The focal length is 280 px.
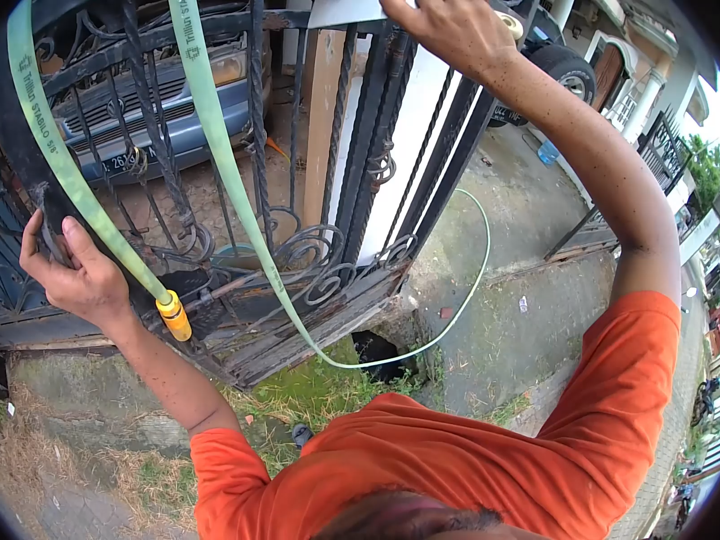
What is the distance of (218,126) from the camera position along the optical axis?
0.186 meters

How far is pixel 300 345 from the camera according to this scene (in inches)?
40.03

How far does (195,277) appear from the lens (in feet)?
1.215

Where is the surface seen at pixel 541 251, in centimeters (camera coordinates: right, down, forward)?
(165.2, -16.4, 210.7)

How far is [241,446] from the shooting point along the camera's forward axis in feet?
0.921

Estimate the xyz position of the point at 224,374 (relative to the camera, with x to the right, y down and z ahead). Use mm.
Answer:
(-389, 304, 687)

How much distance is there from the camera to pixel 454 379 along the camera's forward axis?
1525 millimetres

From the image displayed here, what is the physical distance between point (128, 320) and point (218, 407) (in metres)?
0.203

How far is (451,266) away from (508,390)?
968 millimetres

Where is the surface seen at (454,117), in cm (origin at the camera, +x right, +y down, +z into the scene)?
(24.1, -38.0, 58.6)

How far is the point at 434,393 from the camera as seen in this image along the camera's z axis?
1.466 metres

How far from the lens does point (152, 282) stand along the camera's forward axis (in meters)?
0.237

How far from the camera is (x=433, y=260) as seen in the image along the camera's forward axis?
1.728 meters

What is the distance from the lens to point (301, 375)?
142.8 cm

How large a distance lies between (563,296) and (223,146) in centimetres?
269.2
